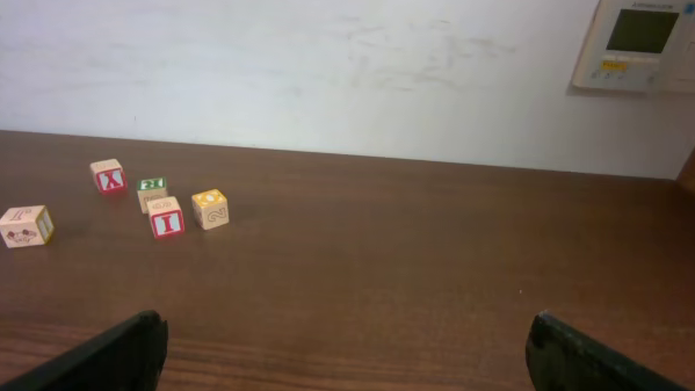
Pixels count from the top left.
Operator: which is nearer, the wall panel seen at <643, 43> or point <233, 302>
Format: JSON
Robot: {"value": "point <233, 302>"}
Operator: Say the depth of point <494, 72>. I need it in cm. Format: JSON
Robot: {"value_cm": 56.8}
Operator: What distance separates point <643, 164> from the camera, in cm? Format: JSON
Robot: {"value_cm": 63.5}
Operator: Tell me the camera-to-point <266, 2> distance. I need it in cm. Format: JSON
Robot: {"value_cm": 52.6}
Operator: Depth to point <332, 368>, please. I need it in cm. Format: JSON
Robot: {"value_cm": 27.9}
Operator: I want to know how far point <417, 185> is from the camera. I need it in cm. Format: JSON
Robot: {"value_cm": 55.6}
